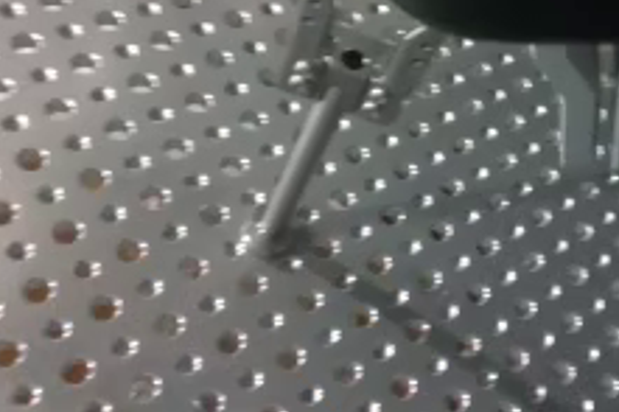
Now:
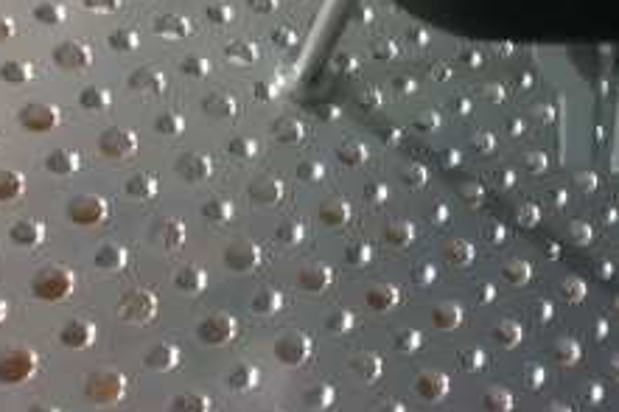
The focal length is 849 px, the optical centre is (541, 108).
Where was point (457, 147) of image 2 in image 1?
[406, 286]
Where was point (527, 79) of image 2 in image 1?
[475, 216]
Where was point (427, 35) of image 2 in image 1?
[382, 181]
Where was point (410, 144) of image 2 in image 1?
[363, 287]
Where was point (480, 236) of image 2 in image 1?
[424, 370]
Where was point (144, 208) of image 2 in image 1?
[127, 366]
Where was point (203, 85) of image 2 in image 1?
[180, 248]
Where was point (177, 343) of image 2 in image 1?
out of view
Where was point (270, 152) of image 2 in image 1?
[237, 306]
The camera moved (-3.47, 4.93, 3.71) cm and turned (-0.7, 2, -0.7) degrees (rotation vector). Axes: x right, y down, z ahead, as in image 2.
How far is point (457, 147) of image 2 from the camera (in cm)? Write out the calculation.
Same point in image 1: (406, 286)
Lens distortion: small
Without the rotation = (406, 286) rotated by (0.7, -2, 0.7) degrees = (374, 274)
Disparity in y = 274 - 147 = 127 px
Pixels from centre = 274 - 108 = 166 px
Depth = (focal length * move down - pixels from centre * move ahead) / disparity = (849 * 4.93 - 166 * 3.71) / 127 = (4185.57 - 615.86) / 127 = 3569.71 / 127 = 28.1 cm
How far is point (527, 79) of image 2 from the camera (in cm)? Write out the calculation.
Same point in image 1: (475, 216)
Lens distortion: small
Without the rotation = (475, 216) rotated by (0.7, -2, 0.7) degrees = (444, 205)
Disparity in y = 205 - 79 = 126 px
Pixels from centre = 205 - 108 = 97 px
Depth = (focal length * move down - pixels from centre * move ahead) / disparity = (849 * 4.93 - 97 * 3.71) / 126 = (4185.57 - 359.87) / 126 = 3825.7 / 126 = 30.4 cm
